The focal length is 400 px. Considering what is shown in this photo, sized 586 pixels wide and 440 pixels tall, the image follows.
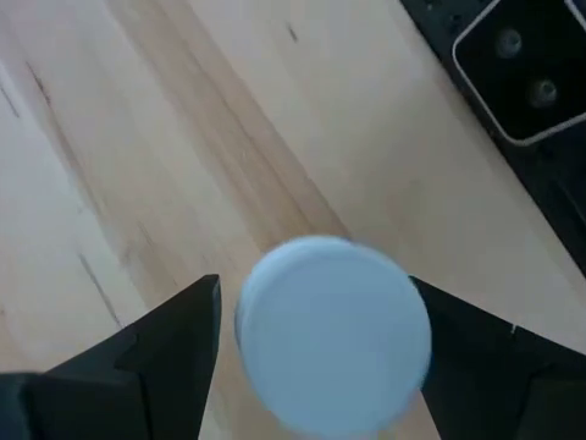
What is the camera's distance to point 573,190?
153 millimetres

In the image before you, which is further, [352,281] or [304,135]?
[304,135]

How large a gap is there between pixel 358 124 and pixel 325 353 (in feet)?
0.33

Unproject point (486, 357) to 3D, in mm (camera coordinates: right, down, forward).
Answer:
(34, 24, 70)

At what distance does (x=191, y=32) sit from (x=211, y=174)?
5.5 centimetres

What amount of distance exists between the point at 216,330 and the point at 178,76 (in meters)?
0.10

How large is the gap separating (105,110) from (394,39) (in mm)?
113

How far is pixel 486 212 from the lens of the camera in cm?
15.1

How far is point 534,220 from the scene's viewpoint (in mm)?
152

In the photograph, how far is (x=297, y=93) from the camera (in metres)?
0.15

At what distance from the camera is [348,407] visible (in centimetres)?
7.1

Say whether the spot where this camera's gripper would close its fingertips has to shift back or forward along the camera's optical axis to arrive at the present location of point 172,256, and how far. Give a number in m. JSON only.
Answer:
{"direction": "forward", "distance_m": 0.031}

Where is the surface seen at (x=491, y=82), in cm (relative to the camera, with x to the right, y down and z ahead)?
(6.5, -4.5, 13.3)

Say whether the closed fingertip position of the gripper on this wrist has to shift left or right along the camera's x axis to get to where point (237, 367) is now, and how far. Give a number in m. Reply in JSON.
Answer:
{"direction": "left", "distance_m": 0.025}

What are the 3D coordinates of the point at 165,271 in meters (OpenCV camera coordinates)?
(-0.046, 0.019, 0.140)

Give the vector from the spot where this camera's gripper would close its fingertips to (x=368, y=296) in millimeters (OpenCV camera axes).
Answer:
(9, -6, -36)

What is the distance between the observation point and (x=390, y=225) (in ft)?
0.48

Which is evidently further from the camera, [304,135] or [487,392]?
[304,135]

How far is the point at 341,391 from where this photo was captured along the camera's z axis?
72mm

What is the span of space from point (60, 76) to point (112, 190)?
48mm

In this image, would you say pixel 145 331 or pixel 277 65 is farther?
pixel 277 65

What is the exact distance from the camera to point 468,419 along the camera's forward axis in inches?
2.97

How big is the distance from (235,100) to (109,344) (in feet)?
0.35

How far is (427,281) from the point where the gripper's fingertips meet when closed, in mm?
58

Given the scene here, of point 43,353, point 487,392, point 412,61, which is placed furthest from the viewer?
point 412,61

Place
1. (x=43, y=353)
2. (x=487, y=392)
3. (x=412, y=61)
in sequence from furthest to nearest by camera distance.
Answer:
1. (x=412, y=61)
2. (x=43, y=353)
3. (x=487, y=392)

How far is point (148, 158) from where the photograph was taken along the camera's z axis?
5.62 inches
